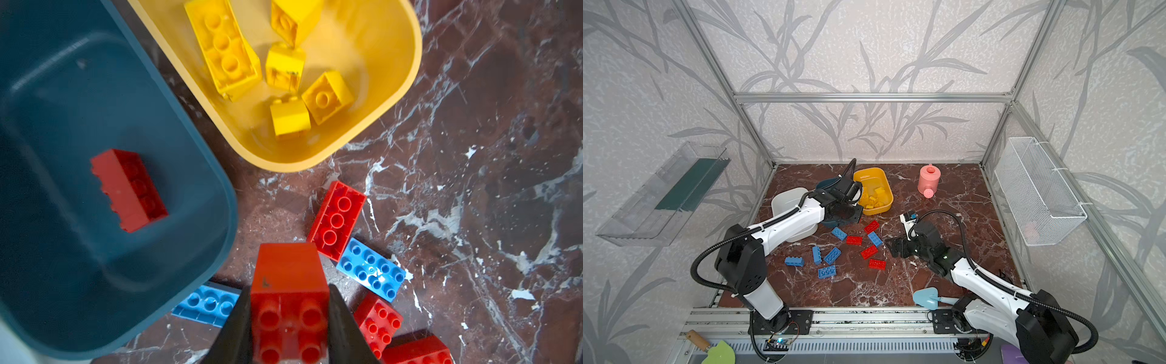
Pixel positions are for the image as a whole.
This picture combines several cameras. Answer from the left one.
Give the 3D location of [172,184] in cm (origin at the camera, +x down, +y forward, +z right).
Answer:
(0.2, 19.8, -11.4)

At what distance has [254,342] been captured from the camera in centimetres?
8.0

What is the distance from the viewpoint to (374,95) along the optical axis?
0.609 ft

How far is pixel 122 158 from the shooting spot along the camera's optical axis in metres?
0.171

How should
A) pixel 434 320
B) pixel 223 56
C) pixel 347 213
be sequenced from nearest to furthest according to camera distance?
pixel 223 56 → pixel 347 213 → pixel 434 320

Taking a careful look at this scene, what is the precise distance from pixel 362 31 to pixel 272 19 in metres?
0.085

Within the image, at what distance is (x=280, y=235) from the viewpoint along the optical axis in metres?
0.208

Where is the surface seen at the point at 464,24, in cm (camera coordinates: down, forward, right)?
(-16.0, 22.3, 19.1)

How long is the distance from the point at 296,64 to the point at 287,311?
0.558 ft

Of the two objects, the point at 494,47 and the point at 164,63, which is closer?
the point at 164,63

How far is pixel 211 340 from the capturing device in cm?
20.3

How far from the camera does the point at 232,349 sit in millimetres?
60

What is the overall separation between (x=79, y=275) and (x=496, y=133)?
429mm

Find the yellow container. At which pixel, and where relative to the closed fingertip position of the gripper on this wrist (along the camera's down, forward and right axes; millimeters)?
(397,94), offset (-110, 55, 79)

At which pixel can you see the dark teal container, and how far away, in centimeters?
(78, 94), 19.2 centimeters

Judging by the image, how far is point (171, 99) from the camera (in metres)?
0.137

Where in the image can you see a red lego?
(289,284)

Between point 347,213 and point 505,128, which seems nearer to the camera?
point 347,213

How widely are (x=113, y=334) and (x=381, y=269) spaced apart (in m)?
0.214

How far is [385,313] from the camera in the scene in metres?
0.191
